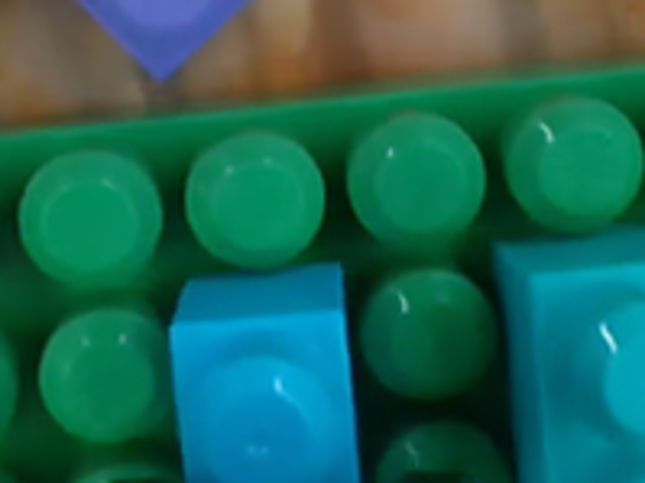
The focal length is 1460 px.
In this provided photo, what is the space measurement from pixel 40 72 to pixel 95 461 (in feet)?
0.270

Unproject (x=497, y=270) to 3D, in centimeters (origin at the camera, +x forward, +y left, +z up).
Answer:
(29.6, -3.5, -0.6)

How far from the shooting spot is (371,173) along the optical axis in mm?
282

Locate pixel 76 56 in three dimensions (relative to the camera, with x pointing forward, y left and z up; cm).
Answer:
(31.0, 5.3, 3.9)

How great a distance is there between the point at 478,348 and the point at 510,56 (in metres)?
0.069

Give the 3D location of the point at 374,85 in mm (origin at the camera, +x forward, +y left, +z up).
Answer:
(321, -11, 34)

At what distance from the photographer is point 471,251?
0.300m

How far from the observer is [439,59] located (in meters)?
0.322

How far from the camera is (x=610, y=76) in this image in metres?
0.300

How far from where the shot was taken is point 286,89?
1.045 ft

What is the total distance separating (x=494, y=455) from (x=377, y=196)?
5.9cm

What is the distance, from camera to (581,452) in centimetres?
27.5

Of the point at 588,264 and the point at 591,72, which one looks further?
the point at 591,72

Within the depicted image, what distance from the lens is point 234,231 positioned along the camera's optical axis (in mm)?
280

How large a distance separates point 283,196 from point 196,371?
3.9cm

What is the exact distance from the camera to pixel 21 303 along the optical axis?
29.3 centimetres

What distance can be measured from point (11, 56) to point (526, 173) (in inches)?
4.39

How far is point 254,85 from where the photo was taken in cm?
31.7

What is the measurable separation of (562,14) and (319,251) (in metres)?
0.079
